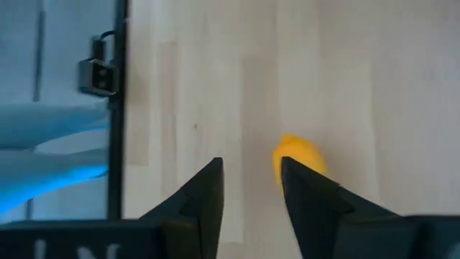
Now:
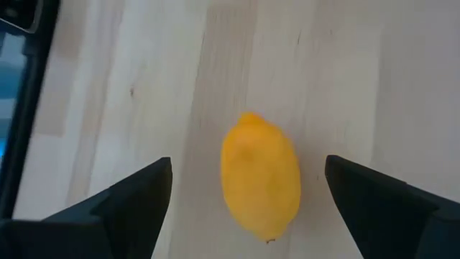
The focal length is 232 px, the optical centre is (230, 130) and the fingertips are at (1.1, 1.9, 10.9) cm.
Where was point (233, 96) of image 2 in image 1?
[271, 121]
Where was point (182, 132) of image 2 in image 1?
[237, 151]
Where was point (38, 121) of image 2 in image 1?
[127, 156]
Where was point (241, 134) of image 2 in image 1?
[285, 150]
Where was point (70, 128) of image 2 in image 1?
[153, 157]
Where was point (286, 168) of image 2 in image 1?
[319, 168]
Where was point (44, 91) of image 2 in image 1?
[127, 134]
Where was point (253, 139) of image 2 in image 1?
[296, 154]
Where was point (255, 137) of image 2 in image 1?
[295, 151]
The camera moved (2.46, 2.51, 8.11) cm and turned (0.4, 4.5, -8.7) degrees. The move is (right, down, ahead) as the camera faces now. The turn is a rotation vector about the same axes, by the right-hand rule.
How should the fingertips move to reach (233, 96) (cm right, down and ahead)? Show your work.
Same point in image 1: (271, 121)
Lens distortion: small
Corrected for the turn = (271, 121) rotated by (-0.4, -4.5, 8.7) degrees = (253, 128)
Disparity in y = 128 - 96 = 32 px
Pixels from centre = 128 - 130 = -2 px
Depth = (focal length * move down - pixels from centre * move ahead) / disparity = (232 * 2.51 - (-2) * 8.11) / 32 = (582.32 - (-16.22)) / 32 = 598.54 / 32 = 18.7 cm
Right of the camera = (x - centre x) * depth / focal length = (233 - 230) * 18.7 / 232 = 0.2 cm
Down from the camera = (y - centre y) * depth / focal length = (96 - 130) * 18.7 / 232 = -2.7 cm
Offset = (right, down, depth) - fingertips = (0.2, -2.7, 18.7) - (1.1, 1.9, 10.9) = (-0.9, -4.6, 7.8) cm
If I closed now, would that point be between the fingertips? no
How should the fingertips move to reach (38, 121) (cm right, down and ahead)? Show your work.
Same point in image 1: (127, 156)
Lens distortion: small
Corrected for the turn = (127, 156) rotated by (-0.4, -4.5, 8.7) degrees = (101, 141)
Disparity in x = 101 - 38 = 63 px
Pixels from centre = 101 - 230 = -129 px
Depth = (focal length * move right - pixels from centre * move ahead) / disparity = (232 * 2.46 - (-129) * 8.11) / 63 = (570.72 - (-1046.19)) / 63 = 1616.91 / 63 = 25.7 cm
Right of the camera ~ -21.6 cm
Down from the camera ~ -1.0 cm
Offset = (right, down, depth) - fingertips = (-21.6, -1.0, 25.7) - (1.1, 1.9, 10.9) = (-22.7, -2.9, 14.8) cm
If I closed now, would that point be between the fingertips? no
